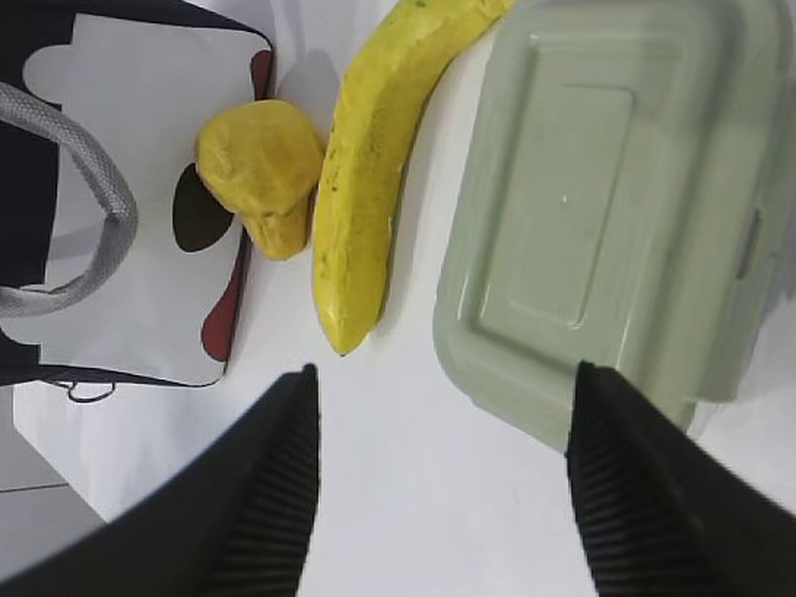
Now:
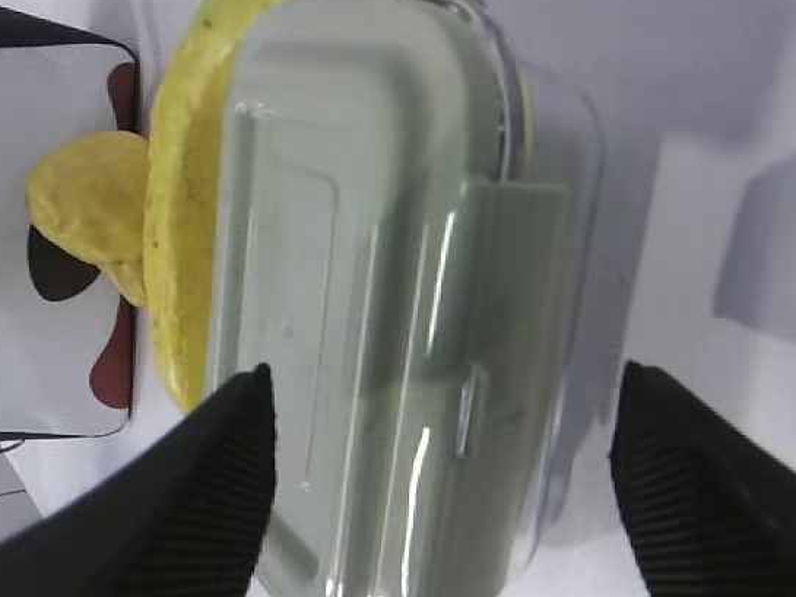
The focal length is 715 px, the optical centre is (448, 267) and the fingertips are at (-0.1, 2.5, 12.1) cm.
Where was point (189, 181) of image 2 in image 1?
[372, 136]
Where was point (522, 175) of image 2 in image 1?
out of view
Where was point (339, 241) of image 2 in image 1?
[636, 132]
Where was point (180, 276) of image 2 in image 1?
[353, 217]
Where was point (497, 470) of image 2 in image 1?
[753, 296]
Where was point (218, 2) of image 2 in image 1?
out of view
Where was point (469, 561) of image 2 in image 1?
[728, 361]
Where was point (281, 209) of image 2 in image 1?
[560, 120]
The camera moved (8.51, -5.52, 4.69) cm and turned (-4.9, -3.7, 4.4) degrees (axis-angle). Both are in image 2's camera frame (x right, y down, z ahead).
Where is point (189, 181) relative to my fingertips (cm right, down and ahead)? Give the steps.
Match in image 1: (372, 136)
Lens distortion: small
Without the rotation = (372, 136) rotated by (4.9, 3.7, -4.4) degrees = (405, 77)
Shift in x = 405 - 189 = 216 px
Pixels from centre = 405 - 448 = -43 px
Depth = (focal length * move right - pixels from centre * move ahead) / shift = (715 * 8.51 - (-43) * 4.69) / 216 = (6084.65 - (-201.67)) / 216 = 6286.32 / 216 = 29.1 cm
Right of the camera = (x - centre x) * depth / focal length = (189 - 448) * 29.1 / 715 = -10.5 cm
Down from the camera = (y - centre y) * depth / focal length = (181 - 267) * 29.1 / 715 = -3.5 cm
Offset = (right, down, depth) - fingertips = (-10.5, -3.5, 29.1) - (-0.1, 2.5, 12.1) = (-10.4, -6.0, 17.0) cm
Between the fingers? no
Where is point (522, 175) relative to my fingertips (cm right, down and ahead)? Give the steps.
Match in image 1: out of view, so can't triangulate
Estimated depth: about 12.9 cm
Right of the camera = (x - centre x) * depth / focal length = (522 - 448) * 12.9 / 715 = 1.3 cm
Down from the camera = (y - centre y) * depth / focal length = (175 - 267) * 12.9 / 715 = -1.7 cm
Offset = (right, down, depth) - fingertips = (1.3, -1.7, 12.9) - (-0.1, 2.5, 12.1) = (1.4, -4.2, 0.8) cm
Between the fingers? no
